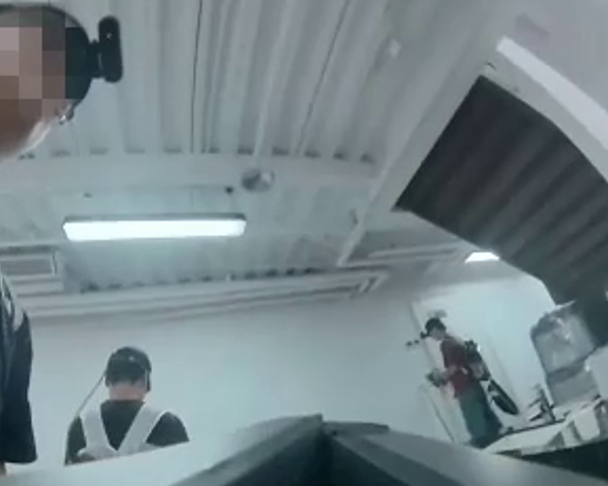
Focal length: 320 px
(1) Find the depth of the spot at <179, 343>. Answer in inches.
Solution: 115.1
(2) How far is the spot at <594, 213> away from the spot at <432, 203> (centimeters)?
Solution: 142.3
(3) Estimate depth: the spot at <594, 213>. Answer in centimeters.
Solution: 207.6
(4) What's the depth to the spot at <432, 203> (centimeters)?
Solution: 265.5
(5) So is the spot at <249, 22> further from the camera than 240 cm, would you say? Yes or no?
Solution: no
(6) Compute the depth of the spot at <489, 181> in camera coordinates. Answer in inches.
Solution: 91.8
